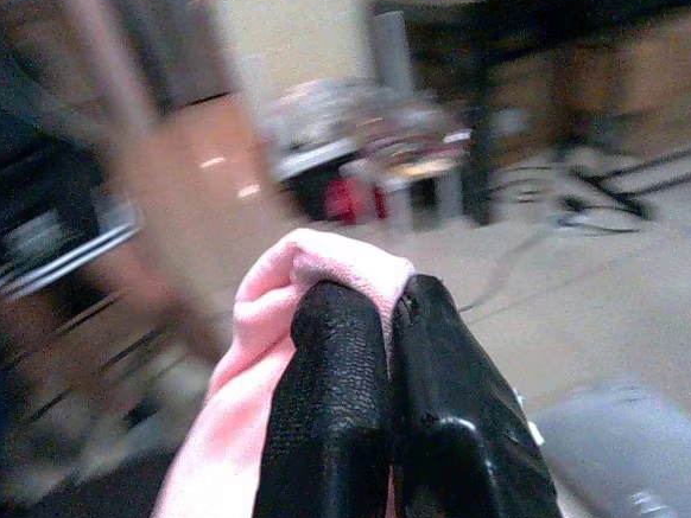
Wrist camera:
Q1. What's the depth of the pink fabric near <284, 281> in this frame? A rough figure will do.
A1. approximately 106 mm

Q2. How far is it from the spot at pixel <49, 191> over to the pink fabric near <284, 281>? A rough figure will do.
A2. approximately 881 mm

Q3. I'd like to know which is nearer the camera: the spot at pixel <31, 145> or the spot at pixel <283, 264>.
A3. the spot at pixel <283, 264>

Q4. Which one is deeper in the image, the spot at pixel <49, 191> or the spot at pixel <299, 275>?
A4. the spot at pixel <49, 191>

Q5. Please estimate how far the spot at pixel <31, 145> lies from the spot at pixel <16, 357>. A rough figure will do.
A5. approximately 419 mm

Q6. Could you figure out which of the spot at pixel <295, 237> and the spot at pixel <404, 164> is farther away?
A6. the spot at pixel <404, 164>

